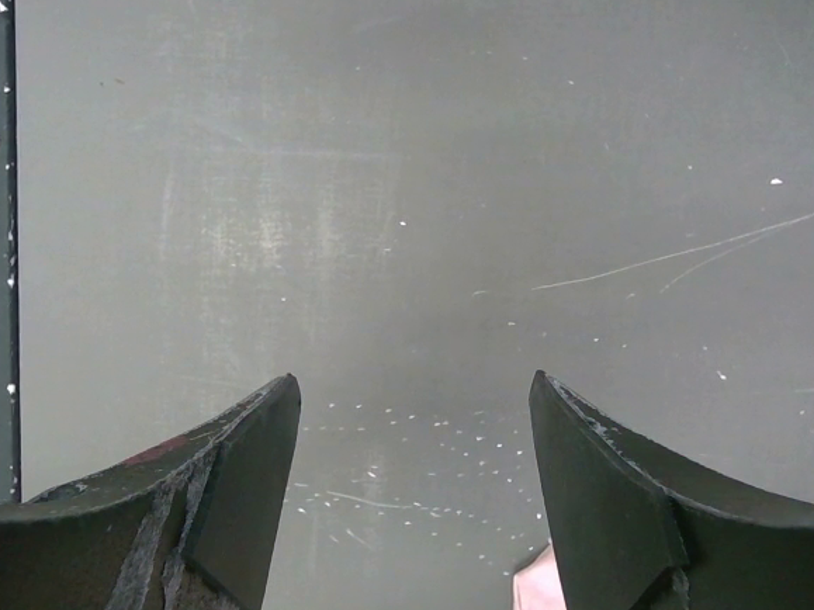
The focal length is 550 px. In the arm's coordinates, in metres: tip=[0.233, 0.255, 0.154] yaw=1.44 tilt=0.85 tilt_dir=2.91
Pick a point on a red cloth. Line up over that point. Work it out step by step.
Red cloth: at (539, 606)
Going straight down, the gripper lands at: (385, 345)
Offset right in the picture ≈ 0.082 m
Offset up in the picture ≈ -0.139 m
Picture right, in the arm's axes = (cos(yaw), sin(yaw)) = (cos(1.44), sin(1.44)) = (0.130, 0.991)
Picture up, in the arm's axes = (-sin(yaw), cos(yaw)) = (-0.991, 0.130)
Move = offset right × picture right + offset up × picture up = 0.082 × (0.130, 0.991) + (-0.139) × (-0.991, 0.130) = (0.148, 0.063) m
New position = tip + move = (0.233, 0.255) + (0.148, 0.063) = (0.381, 0.318) m
Length of the move = √(0.148² + 0.063²) = 0.161 m
Lined up before moving (within 0.02 m)? 0.161 ≥ 0.02, so no
